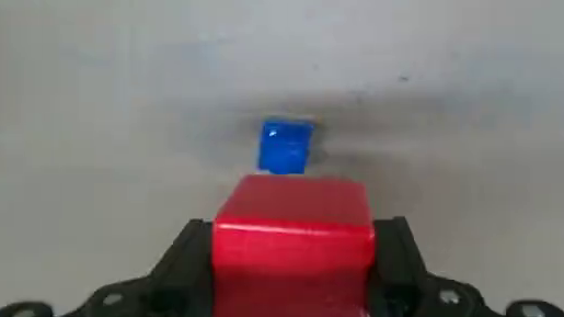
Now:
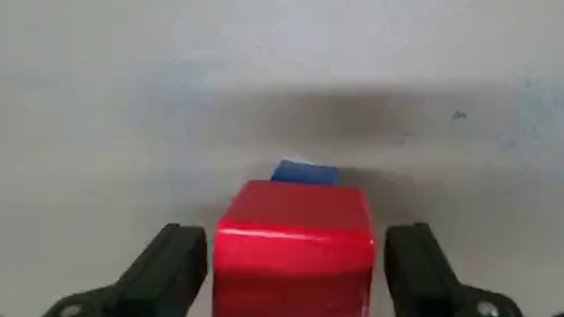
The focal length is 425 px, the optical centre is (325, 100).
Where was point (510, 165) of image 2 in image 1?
[443, 115]
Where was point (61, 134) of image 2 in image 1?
[103, 98]
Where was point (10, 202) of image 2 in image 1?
[63, 152]
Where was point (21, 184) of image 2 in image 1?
[72, 138]
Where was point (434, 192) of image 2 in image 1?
[387, 136]
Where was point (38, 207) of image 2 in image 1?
[86, 155]
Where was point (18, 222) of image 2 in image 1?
[70, 167]
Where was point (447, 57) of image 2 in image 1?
[394, 35]
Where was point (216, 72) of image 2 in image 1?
[222, 49]
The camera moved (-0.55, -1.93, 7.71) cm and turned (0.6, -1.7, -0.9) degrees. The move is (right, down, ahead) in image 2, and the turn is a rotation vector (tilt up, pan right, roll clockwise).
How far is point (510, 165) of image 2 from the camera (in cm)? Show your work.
Match in image 1: (443, 115)
Lens distortion: small
Corrected for the turn = (443, 115) rotated by (-0.6, 1.7, 0.9) degrees = (456, 122)
Disparity in x = 456 - 510 = -54 px
Pixels from centre = 456 - 325 = 131 px
Depth = (focal length * move right - pixels from centre * move ahead) / disparity = (425 * (-0.55) - 131 * 7.71) / (-54) = (-233.75 - 1010.01) / (-54) = -1243.76 / (-54) = 23.0 cm
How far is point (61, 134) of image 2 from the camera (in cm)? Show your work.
Match in image 1: (103, 98)
Lens distortion: small
Corrected for the turn = (103, 98) rotated by (-0.6, 1.7, 0.9) degrees = (119, 99)
Disparity in x = 119 - 61 = 58 px
Pixels from centre = 119 - 325 = -206 px
Depth = (focal length * move right - pixels from centre * move ahead) / disparity = (425 * (-0.55) - (-206) * 7.71) / 58 = (-233.75 - (-1588.26)) / 58 = 1354.51 / 58 = 23.4 cm
